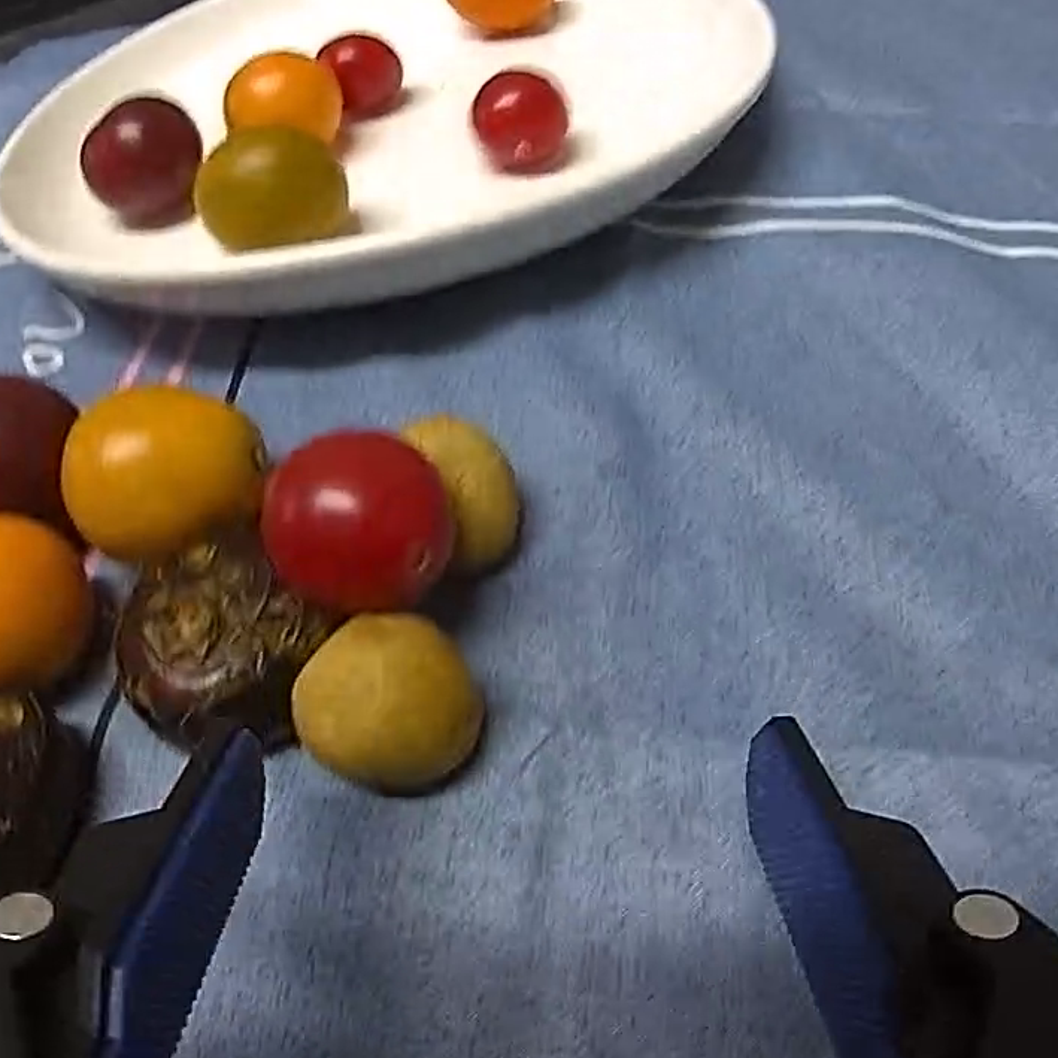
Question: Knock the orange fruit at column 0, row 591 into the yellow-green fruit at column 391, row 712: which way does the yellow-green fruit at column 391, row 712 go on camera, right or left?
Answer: Right.

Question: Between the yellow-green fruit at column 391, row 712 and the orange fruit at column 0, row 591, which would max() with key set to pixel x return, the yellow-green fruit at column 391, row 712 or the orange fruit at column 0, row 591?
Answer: The yellow-green fruit.

